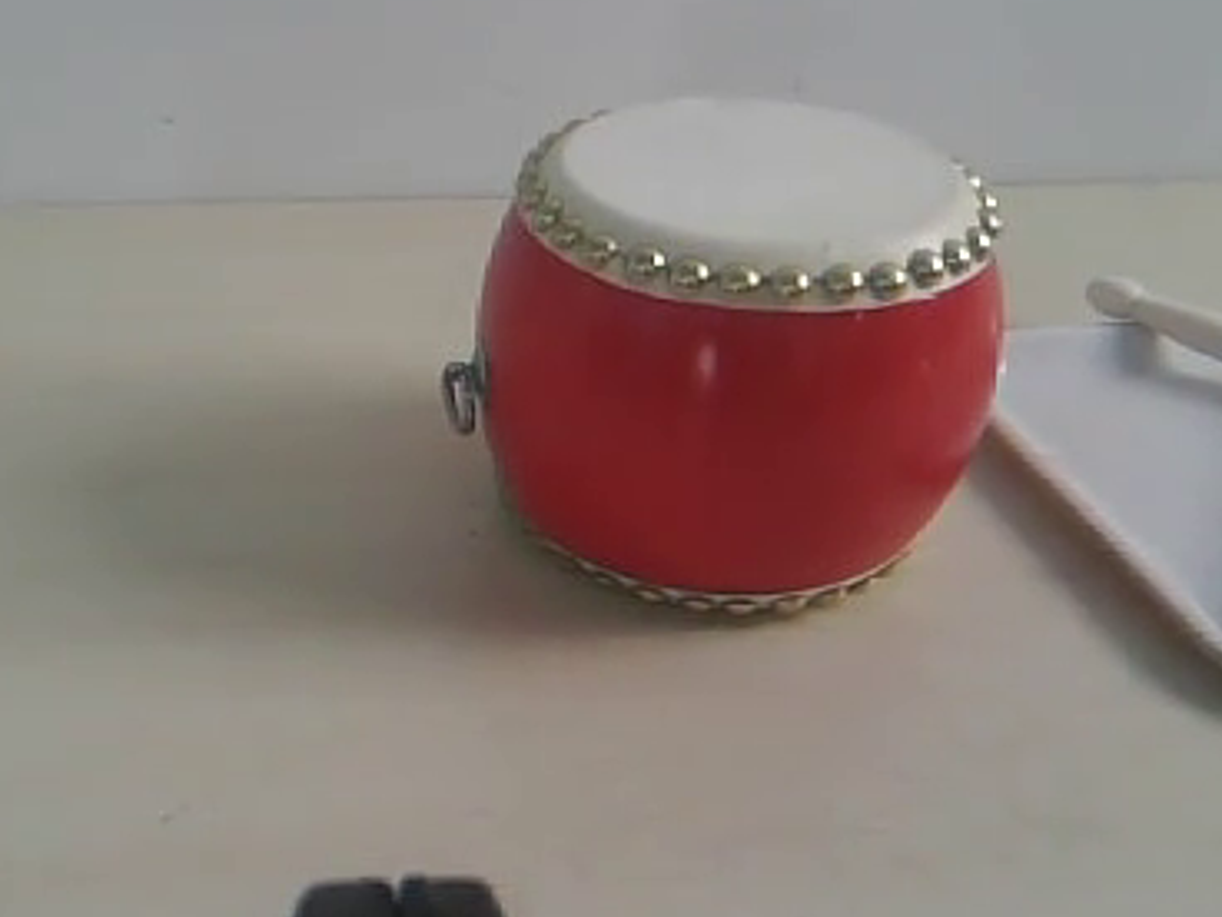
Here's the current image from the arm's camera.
Suppose the white tray at pixel (1207,473) gets bumped rightward in the photo. Does that move it toward the centre?
Answer: no
Which half of the photo would a careless crop have to discard to lose the part of the white tray at pixel (1207,473), left or right?
Answer: right
